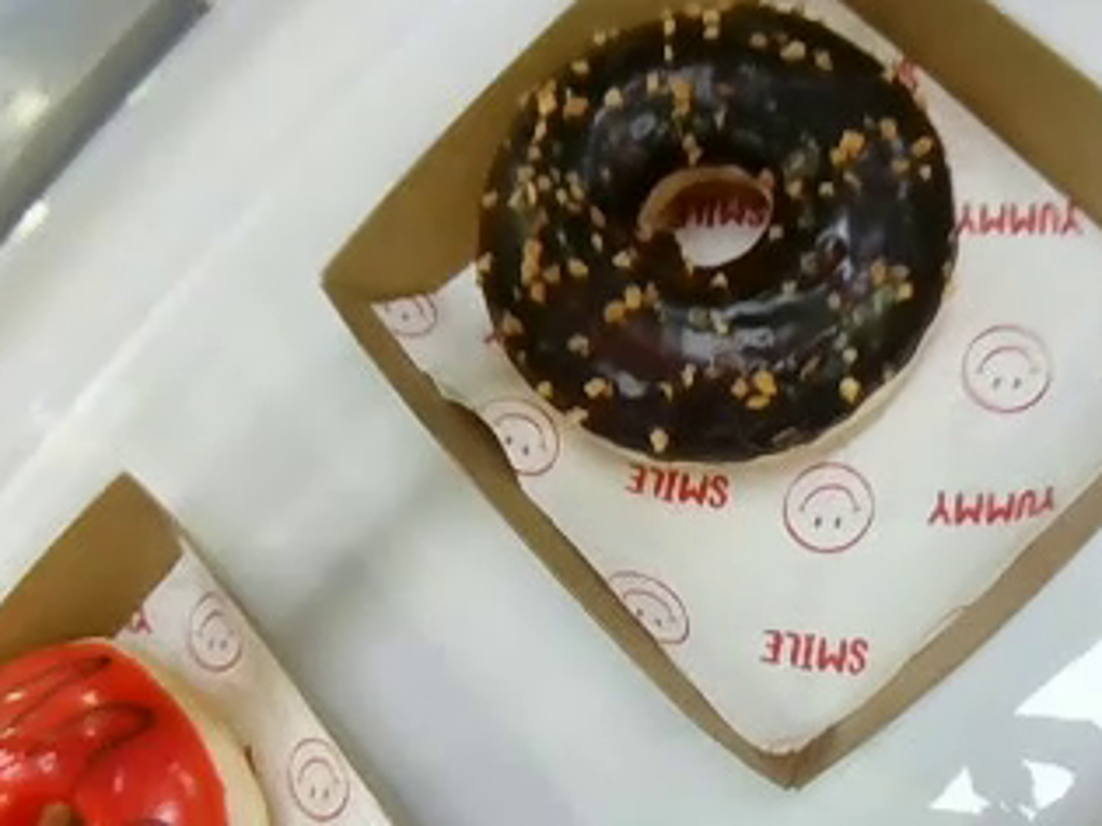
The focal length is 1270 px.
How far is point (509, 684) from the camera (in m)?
0.24
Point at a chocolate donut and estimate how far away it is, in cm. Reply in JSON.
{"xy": [683, 358], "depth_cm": 22.6}
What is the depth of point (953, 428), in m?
0.24
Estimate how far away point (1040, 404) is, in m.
0.24
